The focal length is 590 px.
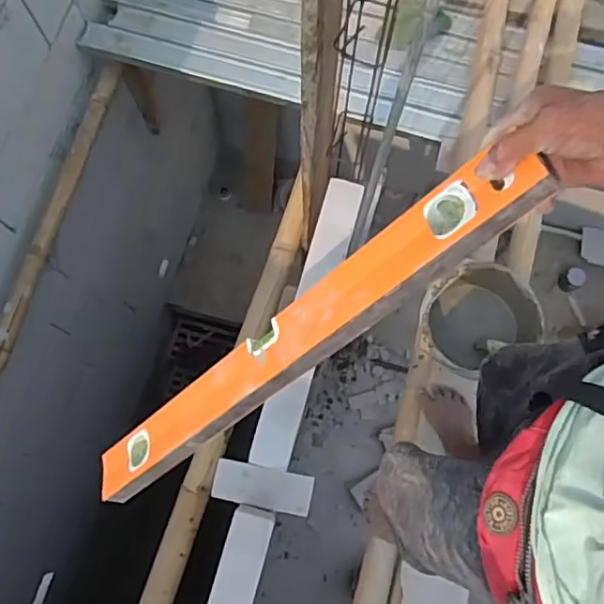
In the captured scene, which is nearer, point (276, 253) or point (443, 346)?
point (443, 346)

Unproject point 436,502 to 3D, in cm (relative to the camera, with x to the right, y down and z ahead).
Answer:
(15.7, 23.3, 68.5)

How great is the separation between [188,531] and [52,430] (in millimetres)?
1295

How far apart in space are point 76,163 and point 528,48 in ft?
4.314

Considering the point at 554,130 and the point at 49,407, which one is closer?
the point at 554,130

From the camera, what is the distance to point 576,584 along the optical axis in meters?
0.425

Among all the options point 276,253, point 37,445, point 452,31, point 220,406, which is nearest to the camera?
point 220,406

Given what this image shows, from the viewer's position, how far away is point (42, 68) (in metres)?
1.507

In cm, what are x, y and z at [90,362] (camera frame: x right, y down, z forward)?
(-95.5, 27.3, 266.2)

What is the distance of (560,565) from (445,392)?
2.906 ft

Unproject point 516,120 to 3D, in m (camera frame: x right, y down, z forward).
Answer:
(0.163, -0.138, 0.450)

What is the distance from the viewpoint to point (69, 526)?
2382 millimetres

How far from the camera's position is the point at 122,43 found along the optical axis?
1618 mm

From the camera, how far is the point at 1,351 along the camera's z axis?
1541 mm

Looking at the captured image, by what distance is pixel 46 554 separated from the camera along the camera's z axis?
2.297 m

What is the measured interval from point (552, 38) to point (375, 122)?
1.922ft

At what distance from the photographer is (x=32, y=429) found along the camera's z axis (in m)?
2.336

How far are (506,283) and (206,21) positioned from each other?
114.6 cm

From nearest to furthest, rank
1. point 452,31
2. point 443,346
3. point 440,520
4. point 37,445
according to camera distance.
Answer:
point 440,520, point 443,346, point 452,31, point 37,445

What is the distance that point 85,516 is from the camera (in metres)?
2.437

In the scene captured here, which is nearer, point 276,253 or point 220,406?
point 220,406

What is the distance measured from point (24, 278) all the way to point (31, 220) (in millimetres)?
165

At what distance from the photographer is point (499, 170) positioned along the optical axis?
43.7 cm
